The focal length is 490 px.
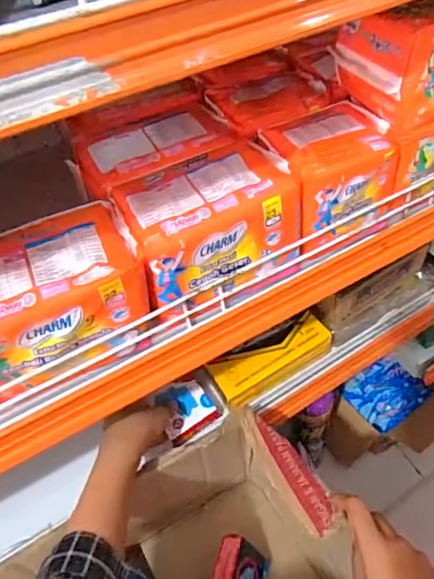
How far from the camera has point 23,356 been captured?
0.346 meters

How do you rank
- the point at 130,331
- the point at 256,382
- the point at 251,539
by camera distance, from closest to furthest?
the point at 130,331 < the point at 256,382 < the point at 251,539

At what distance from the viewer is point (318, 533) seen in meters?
0.455

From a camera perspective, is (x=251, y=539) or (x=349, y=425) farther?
(x=349, y=425)

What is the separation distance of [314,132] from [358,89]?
6.6 centimetres

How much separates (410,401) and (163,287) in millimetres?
717

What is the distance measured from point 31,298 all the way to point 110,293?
5.0 cm

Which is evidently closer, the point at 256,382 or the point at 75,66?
the point at 75,66

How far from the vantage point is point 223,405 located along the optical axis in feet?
1.885

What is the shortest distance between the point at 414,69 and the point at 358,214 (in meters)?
0.123

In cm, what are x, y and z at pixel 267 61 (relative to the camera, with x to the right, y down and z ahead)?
(5.2, -23.3, 49.0)

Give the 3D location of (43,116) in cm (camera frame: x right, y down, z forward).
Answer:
(-7.8, -7.8, 22.0)

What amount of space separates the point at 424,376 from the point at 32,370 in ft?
2.046

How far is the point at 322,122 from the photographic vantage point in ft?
1.351

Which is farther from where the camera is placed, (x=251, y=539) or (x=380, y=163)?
(x=251, y=539)

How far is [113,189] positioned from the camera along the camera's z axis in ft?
1.272

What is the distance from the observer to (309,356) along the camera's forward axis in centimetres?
58.1

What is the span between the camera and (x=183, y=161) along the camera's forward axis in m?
0.398

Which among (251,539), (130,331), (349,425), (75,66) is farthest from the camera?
(349,425)

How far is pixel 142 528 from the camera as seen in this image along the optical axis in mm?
592

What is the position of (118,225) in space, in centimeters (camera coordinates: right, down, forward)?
(-7.4, -4.8, 36.7)

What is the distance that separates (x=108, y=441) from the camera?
445mm

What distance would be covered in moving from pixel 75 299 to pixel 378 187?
0.875 ft
